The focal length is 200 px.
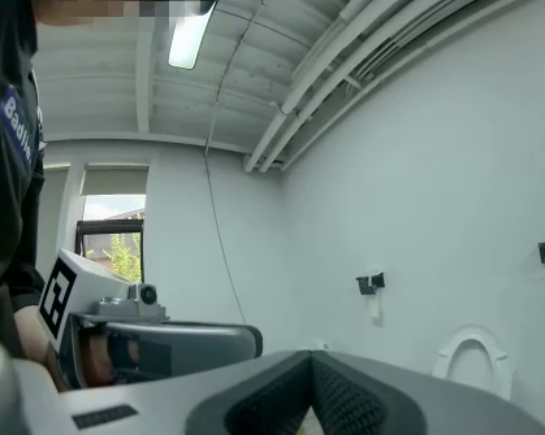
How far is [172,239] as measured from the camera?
1954 millimetres

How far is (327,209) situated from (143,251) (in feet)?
6.095

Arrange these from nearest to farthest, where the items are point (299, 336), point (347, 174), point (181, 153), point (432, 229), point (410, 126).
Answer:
1. point (432, 229)
2. point (410, 126)
3. point (347, 174)
4. point (299, 336)
5. point (181, 153)

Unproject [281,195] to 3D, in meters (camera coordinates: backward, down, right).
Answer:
(-2.668, -0.300, 0.120)

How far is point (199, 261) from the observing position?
1.968m

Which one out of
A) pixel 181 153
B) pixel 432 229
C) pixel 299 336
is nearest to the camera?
pixel 432 229

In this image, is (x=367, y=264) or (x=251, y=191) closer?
(x=367, y=264)

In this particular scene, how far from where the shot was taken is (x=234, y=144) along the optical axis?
243.0 cm

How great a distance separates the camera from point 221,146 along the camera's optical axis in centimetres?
240.4

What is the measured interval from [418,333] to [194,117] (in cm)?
295.2

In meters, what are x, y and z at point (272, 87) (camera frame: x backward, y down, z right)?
(-1.950, -1.373, -0.036)

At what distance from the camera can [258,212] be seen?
2.446 meters

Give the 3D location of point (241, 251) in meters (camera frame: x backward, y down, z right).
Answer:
(-2.173, 0.371, -0.353)

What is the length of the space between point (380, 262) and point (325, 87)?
1477 millimetres

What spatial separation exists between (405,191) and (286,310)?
173.0 centimetres

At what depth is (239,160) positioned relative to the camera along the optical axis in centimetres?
264.5

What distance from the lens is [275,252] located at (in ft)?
7.578

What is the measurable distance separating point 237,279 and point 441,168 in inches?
80.25

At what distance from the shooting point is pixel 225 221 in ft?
7.362

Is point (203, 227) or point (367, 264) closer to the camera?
point (367, 264)

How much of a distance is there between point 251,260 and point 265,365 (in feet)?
7.044

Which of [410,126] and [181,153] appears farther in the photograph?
[181,153]

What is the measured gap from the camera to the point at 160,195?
2.082m
